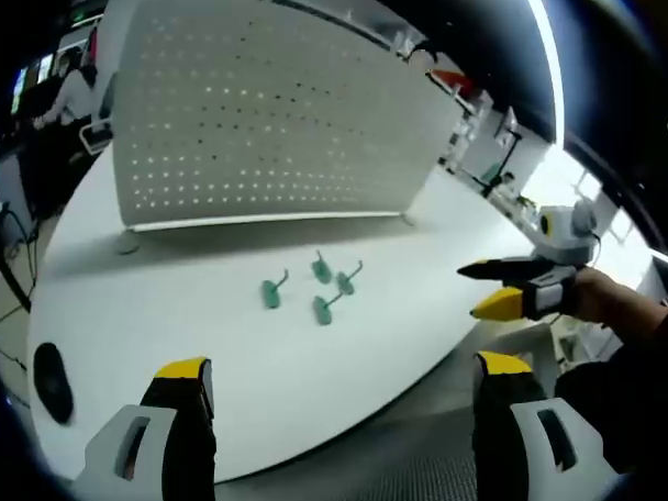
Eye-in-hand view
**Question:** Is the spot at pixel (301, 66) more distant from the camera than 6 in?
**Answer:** yes

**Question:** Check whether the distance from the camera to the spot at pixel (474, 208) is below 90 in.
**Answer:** yes

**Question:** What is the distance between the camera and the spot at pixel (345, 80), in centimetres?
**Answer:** The range from the camera to the spot at pixel (345, 80) is 30.6 cm.

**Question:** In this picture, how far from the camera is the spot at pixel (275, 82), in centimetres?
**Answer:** In camera coordinates, the spot at pixel (275, 82) has a depth of 26.3 cm.

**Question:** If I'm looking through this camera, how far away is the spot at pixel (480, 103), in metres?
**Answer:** The spot at pixel (480, 103) is at a depth of 3.268 m.

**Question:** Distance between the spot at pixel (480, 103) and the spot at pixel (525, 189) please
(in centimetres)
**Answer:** Measured point to point, the spot at pixel (480, 103) and the spot at pixel (525, 189) are 197.8 cm apart.

